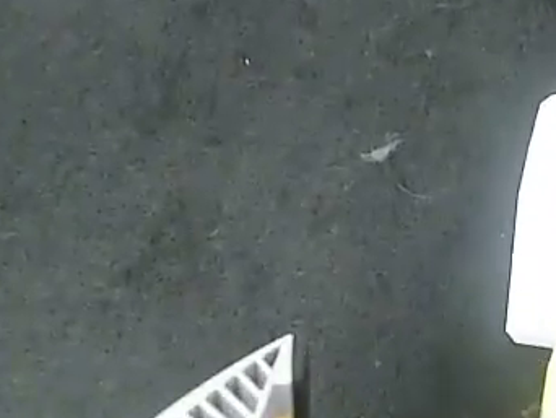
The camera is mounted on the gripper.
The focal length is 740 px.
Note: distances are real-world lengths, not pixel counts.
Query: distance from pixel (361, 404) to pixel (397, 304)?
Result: 2.3 cm
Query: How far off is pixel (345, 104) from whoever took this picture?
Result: 17.8 cm
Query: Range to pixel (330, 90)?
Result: 17.9 cm
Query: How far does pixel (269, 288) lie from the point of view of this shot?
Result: 16.9 cm
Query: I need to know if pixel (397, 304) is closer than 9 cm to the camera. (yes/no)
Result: No
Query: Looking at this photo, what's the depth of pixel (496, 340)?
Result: 15.8 cm
